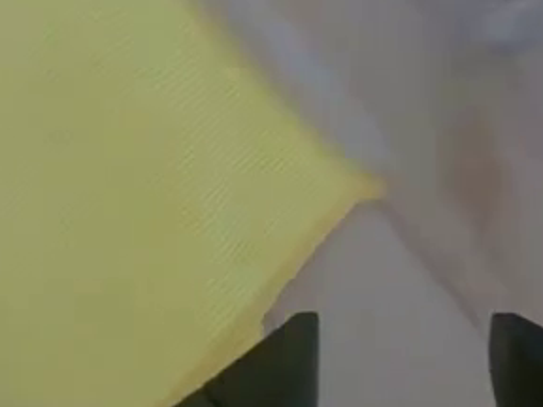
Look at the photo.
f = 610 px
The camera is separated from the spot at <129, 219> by 0.183 metres.
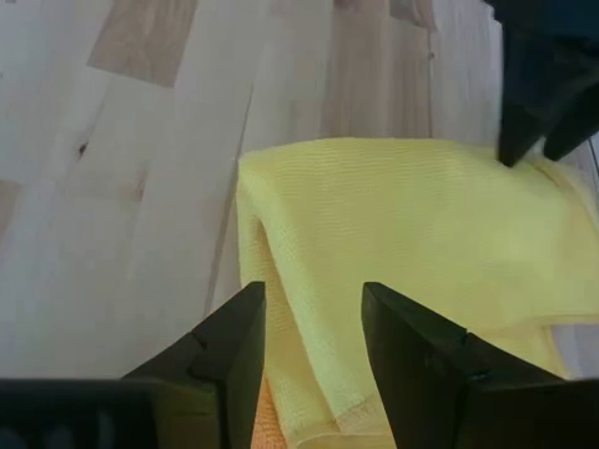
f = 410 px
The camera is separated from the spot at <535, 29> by 0.144 metres.
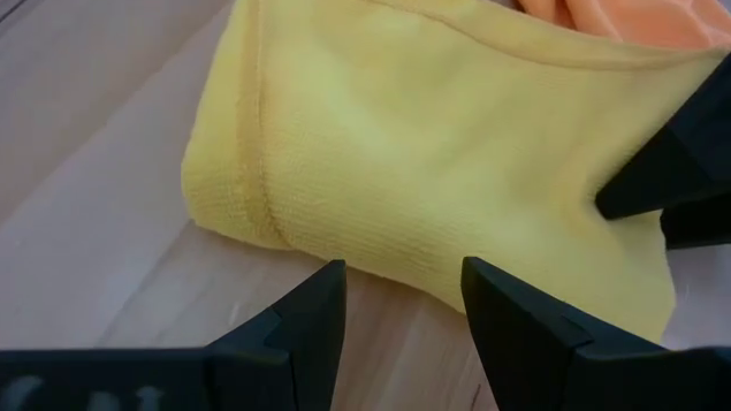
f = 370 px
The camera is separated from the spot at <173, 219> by 0.127 metres.
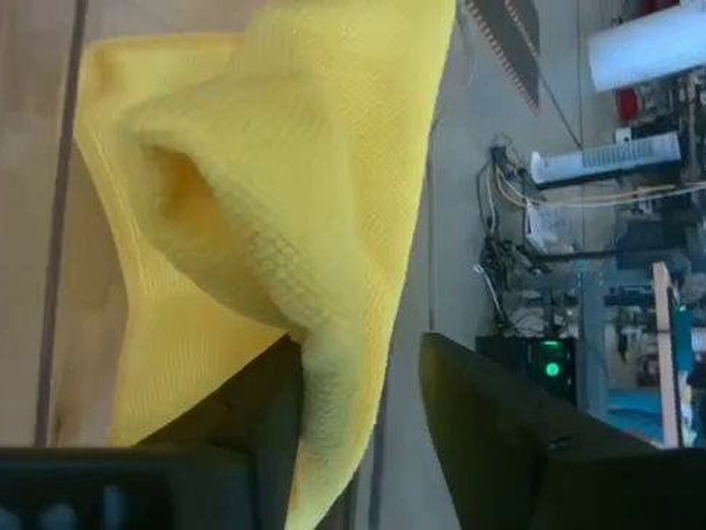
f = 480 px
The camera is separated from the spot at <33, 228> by 0.161 metres.
